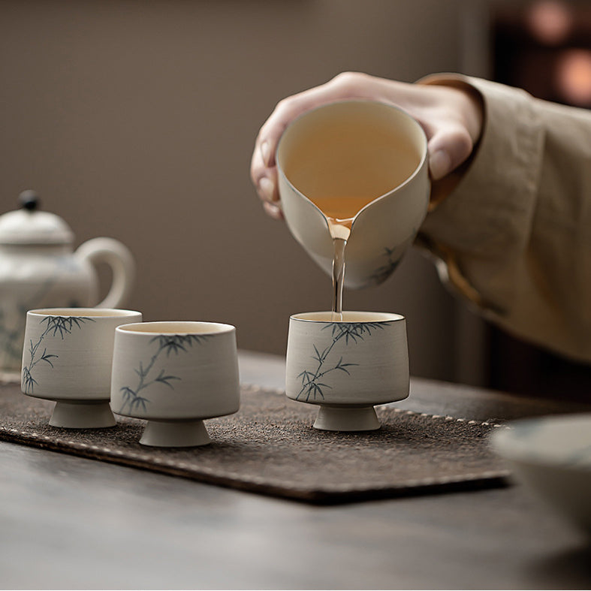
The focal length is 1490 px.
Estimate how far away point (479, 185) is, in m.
1.012
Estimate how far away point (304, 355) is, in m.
0.807
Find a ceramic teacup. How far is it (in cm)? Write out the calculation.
Pixel: (176, 378)
Opposite edges: (111, 390), (237, 366)
Apparent size = √((237 − 111)² + (390 − 366)²) = 128 px
True size ≈ 6.5 cm
Depth = focal length × true size ÷ apparent size = 1490 × 6.5 ÷ 128 = 75.7 cm
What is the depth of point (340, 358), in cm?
79.9
